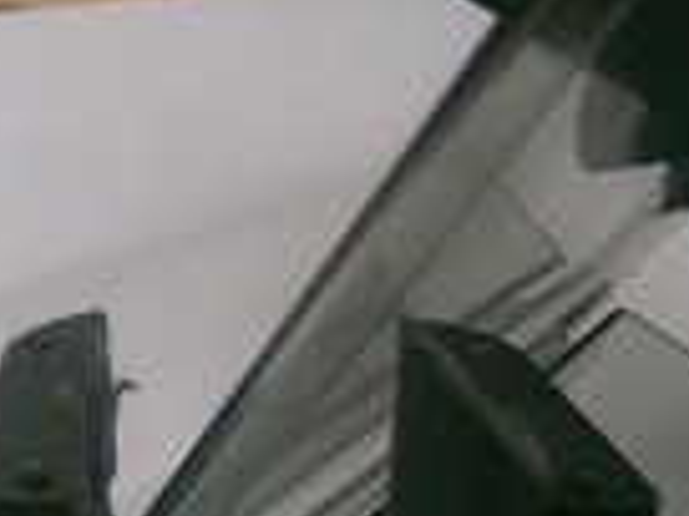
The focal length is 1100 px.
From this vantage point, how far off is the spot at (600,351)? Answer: 341 millimetres
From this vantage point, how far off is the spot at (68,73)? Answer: 356 millimetres
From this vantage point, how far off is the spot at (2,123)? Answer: 312 millimetres
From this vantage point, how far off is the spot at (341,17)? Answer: 505 millimetres
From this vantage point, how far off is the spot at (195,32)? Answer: 426 millimetres
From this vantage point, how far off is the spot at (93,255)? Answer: 276 millimetres
